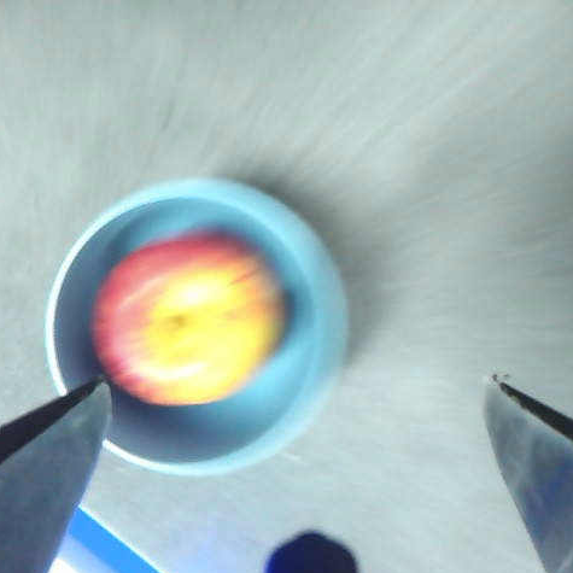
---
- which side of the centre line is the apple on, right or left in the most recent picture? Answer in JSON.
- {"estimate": "left"}
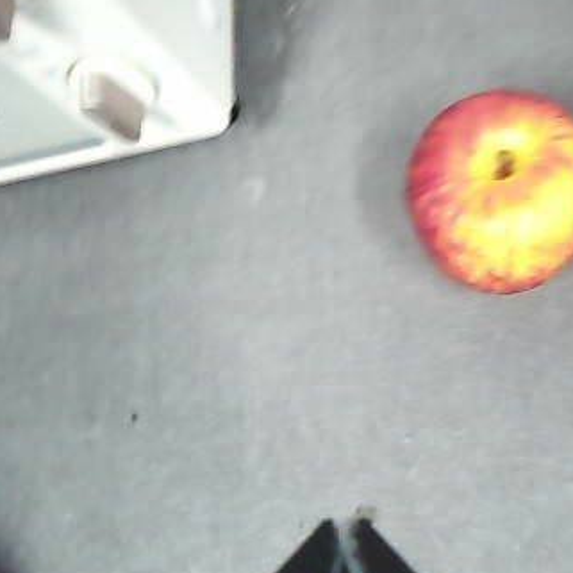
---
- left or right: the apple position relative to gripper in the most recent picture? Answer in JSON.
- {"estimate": "right"}
